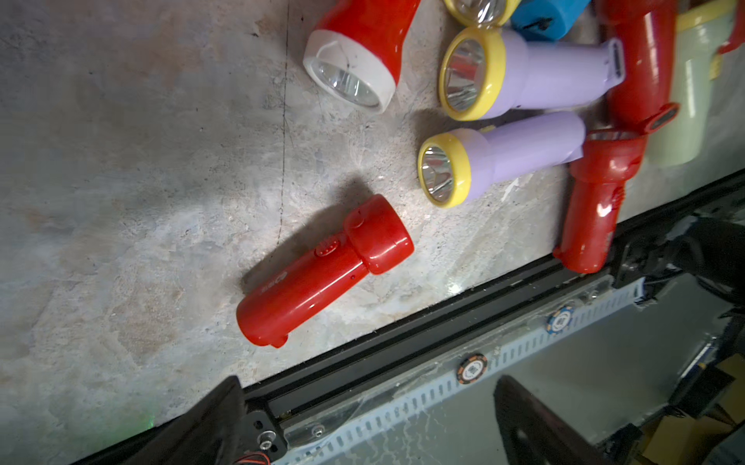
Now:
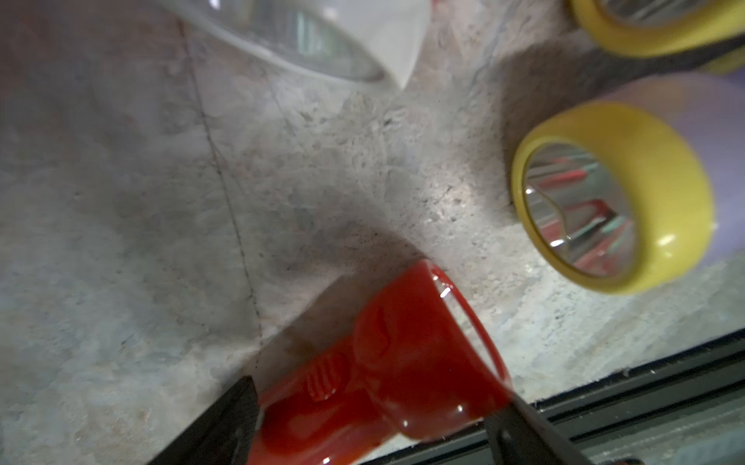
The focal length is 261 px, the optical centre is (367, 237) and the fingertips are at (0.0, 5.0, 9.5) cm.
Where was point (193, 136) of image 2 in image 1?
[276, 112]
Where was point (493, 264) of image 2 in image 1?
[408, 209]
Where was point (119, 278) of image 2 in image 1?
[204, 183]
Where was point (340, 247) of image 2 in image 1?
[335, 186]
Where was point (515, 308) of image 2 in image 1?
[418, 238]
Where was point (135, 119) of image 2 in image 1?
[249, 97]
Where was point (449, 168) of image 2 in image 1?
[391, 154]
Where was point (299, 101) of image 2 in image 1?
[330, 108]
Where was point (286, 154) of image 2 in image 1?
[319, 131]
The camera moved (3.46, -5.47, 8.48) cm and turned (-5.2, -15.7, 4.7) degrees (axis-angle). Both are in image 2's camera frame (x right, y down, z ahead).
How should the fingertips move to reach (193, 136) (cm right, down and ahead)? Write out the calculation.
Match in image 1: (276, 112)
Lens distortion: small
Without the rotation = (276, 112) rotated by (5.2, 15.7, -4.7) degrees = (338, 95)
Shift in x = 338 - 193 = 145 px
Pixels from centre = 338 - 367 = -29 px
Depth = (focal length · move right - pixels from centre · move ahead) / shift = (261 · 3.46 - (-29) · 8.48) / 145 = (903.06 - (-245.92)) / 145 = 1148.98 / 145 = 7.9 cm
Right of the camera ≈ -5.3 cm
Down from the camera ≈ -2.9 cm
Offset = (right, down, depth) - fingertips = (-5.3, -2.9, 7.9) - (0.0, 5.0, 9.5) = (-5.3, -7.9, -1.6) cm
Between the fingers? no
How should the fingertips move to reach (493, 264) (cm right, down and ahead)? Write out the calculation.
Match in image 1: (408, 209)
Lens distortion: small
Without the rotation = (408, 209) rotated by (5.2, 15.7, -4.7) degrees = (484, 174)
Shift in y = 174 - 264 = -90 px
Pixels from centre = 174 - 237 = -63 px
Depth = (focal length · move down - pixels from centre · move ahead) / shift = (261 · (-5.47) - (-63) · 8.48) / (-90) = (-1427.67 - (-534.24)) / (-90) = -893.43 / (-90) = 9.9 cm
Right of the camera = (x - centre x) · depth / focal length = (493 - 367) · 9.9 / 261 = 4.8 cm
Down from the camera = (y - centre y) · depth / focal length = (264 - 237) · 9.9 / 261 = 1.0 cm
Offset = (right, down, depth) - fingertips = (4.8, 1.0, 9.9) - (0.0, 5.0, 9.5) = (4.8, -4.0, 0.4) cm
Between the fingers? no
